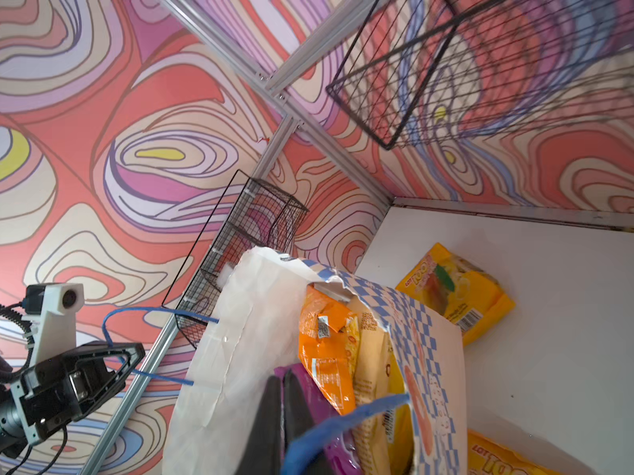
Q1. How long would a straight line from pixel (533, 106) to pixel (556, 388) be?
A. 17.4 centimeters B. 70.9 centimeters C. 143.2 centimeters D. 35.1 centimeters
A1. D. 35.1 centimeters

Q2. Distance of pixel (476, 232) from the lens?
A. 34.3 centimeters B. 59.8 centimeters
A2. B. 59.8 centimeters

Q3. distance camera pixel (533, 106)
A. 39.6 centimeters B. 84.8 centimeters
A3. A. 39.6 centimeters

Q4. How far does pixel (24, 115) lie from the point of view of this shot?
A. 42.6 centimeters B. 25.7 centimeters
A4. A. 42.6 centimeters

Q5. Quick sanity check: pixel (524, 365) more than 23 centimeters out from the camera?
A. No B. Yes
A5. B. Yes

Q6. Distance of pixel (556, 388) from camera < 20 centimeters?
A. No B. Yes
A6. A. No

